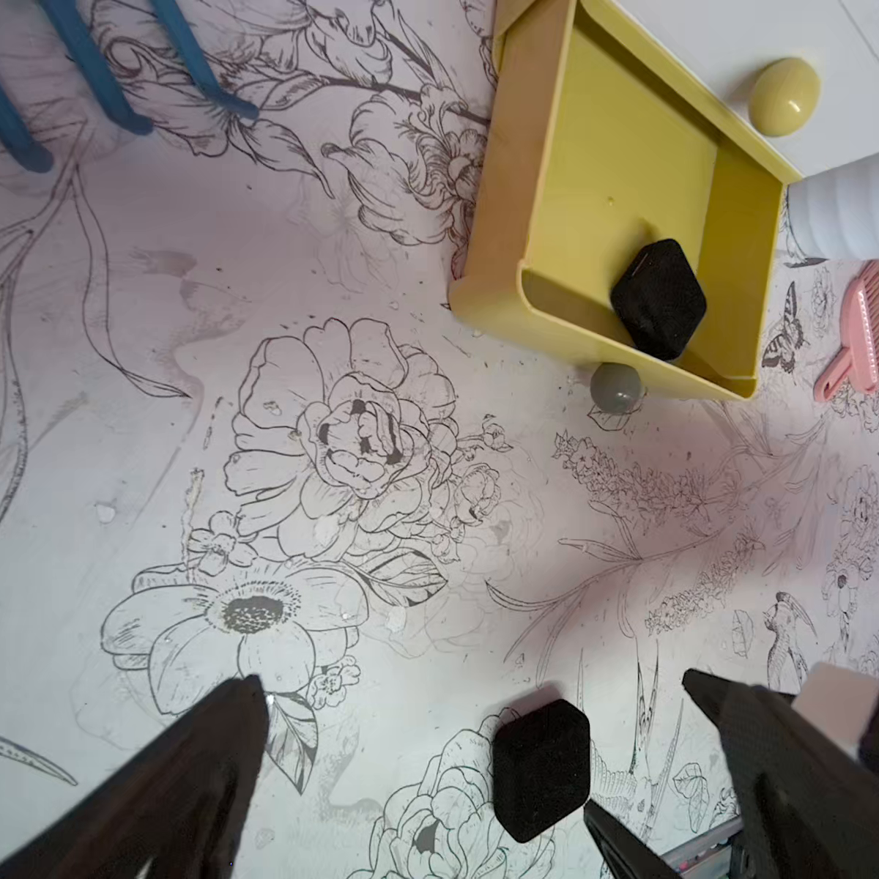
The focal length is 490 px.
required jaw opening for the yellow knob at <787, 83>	1 in
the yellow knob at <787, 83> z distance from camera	9 in
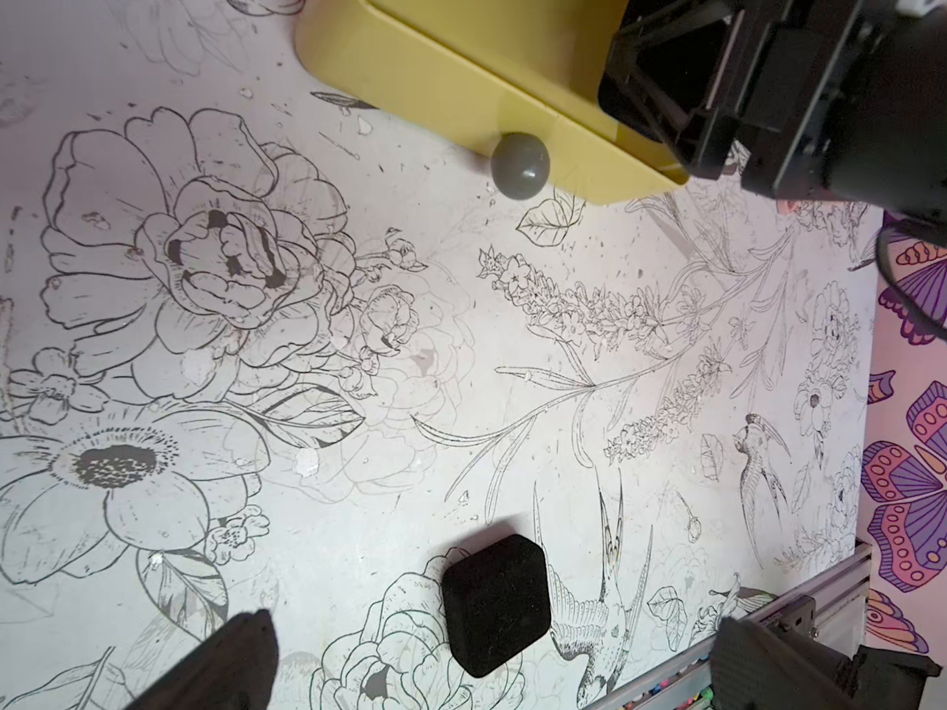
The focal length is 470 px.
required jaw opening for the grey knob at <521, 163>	1 in
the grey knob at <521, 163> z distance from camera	8 in
